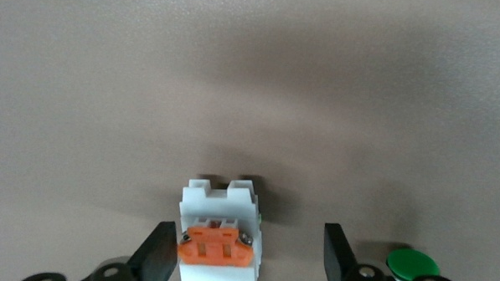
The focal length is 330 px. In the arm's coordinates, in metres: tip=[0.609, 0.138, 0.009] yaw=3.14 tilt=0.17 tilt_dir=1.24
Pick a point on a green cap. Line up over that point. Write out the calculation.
Green cap: pixel (412, 263)
Spot straight below the gripper: (250, 247)
Gap right in the picture: about 0.083 m
Gap up in the picture: about -0.010 m
Picture right, in the arm's axes = (cos(yaw), sin(yaw)) = (cos(3.14), sin(3.14)) = (-1.000, 0.002)
Picture up, in the arm's axes = (-sin(yaw), cos(yaw)) = (-0.002, -1.000)
Move = gap right * picture right + gap up * picture up = 0.083 * (-1.000, 0.002) + (-0.010) * (-0.002, -1.000) = (-0.083, 0.010) m
Target = tip + move = (0.609, 0.138) + (-0.083, 0.010) = (0.526, 0.148) m
Distance to move = sqrt((-0.083)^2 + 0.010^2) = 0.084 m
Lined up already (within 0.02 m)? 0.084 >= 0.02, so no
